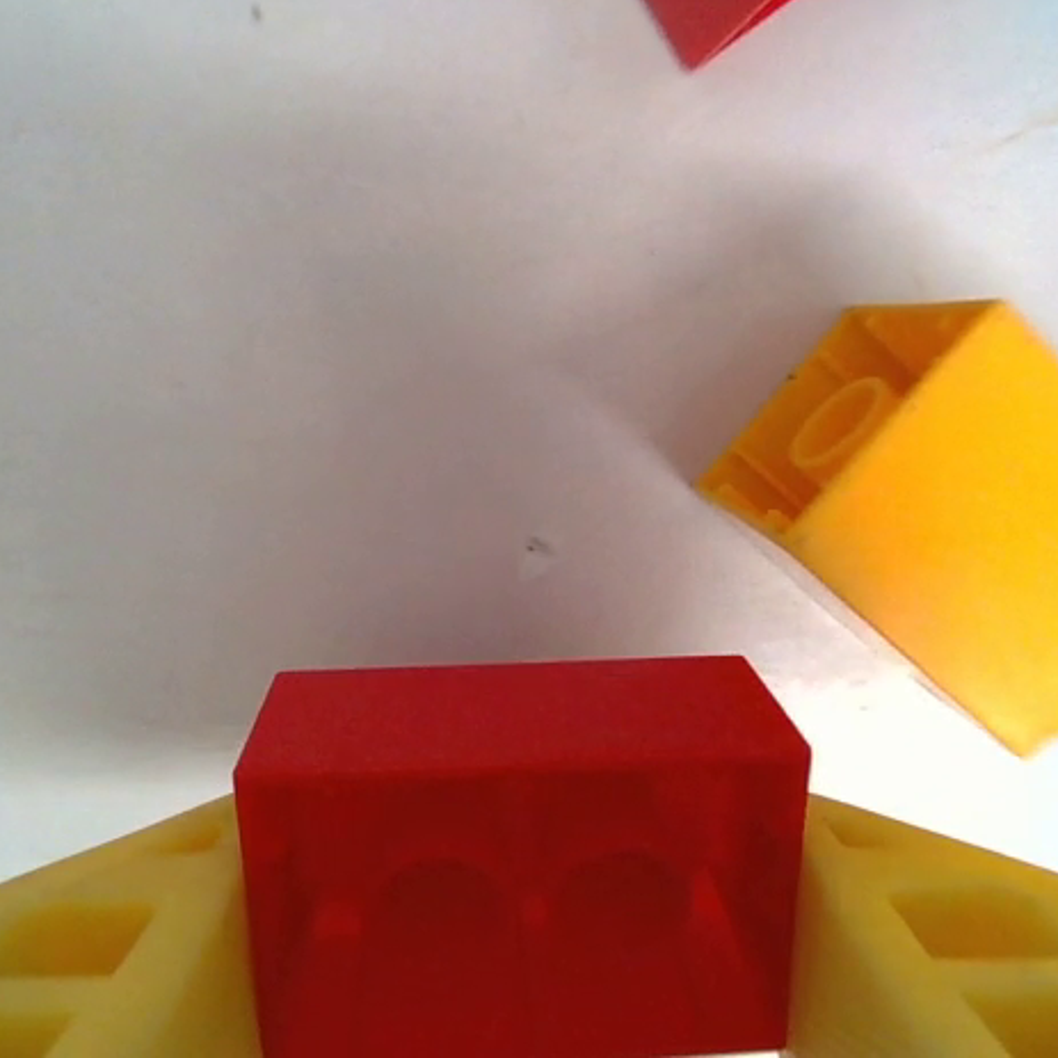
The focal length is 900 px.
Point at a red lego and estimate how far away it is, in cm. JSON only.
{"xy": [508, 862], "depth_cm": 7.3}
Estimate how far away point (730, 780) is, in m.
0.073
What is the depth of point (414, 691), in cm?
8.6
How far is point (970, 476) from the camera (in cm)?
8.9
